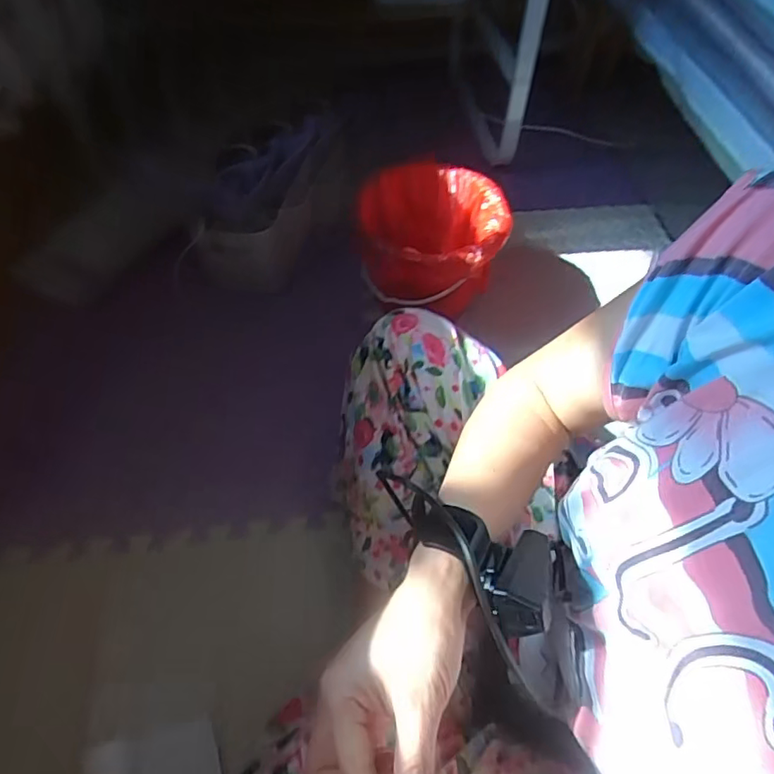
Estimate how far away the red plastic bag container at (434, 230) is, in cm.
80.7
